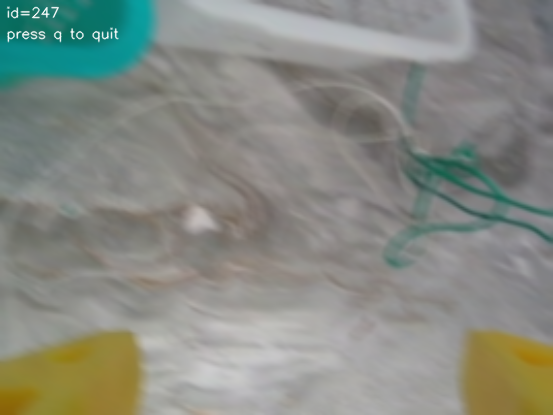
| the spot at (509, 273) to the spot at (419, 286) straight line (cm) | 13.7 |
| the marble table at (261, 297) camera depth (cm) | 34.9 |
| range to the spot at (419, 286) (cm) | 43.8 |
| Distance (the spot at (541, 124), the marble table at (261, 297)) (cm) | 47.6 |
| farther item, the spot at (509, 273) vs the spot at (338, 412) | spot at (509, 273) |
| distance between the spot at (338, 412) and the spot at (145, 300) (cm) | 15.5 |
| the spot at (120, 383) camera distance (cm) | 8.9 |
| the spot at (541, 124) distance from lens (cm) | 63.9 |
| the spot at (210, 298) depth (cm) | 32.8 |
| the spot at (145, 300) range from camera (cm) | 30.5 |
